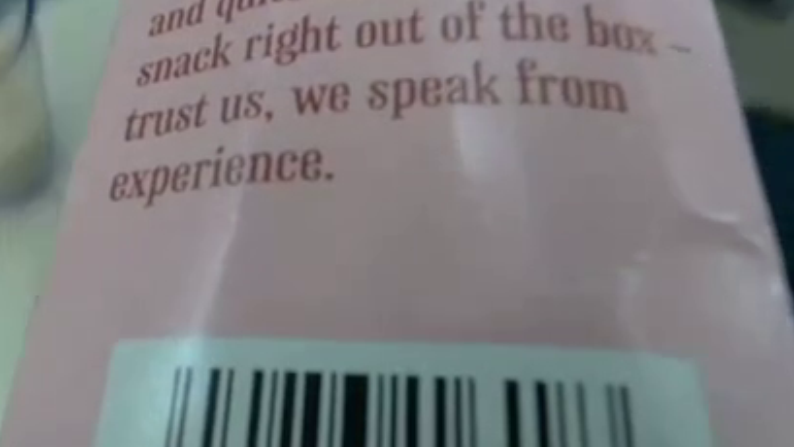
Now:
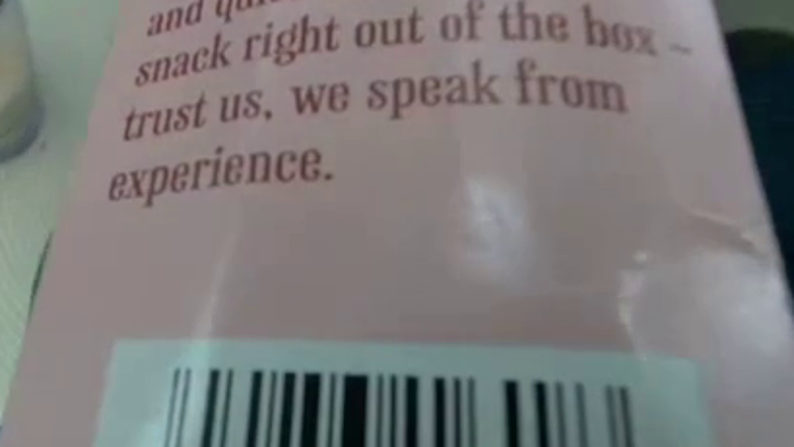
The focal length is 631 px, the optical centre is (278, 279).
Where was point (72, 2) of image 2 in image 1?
[94, 60]
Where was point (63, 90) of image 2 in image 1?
[80, 141]
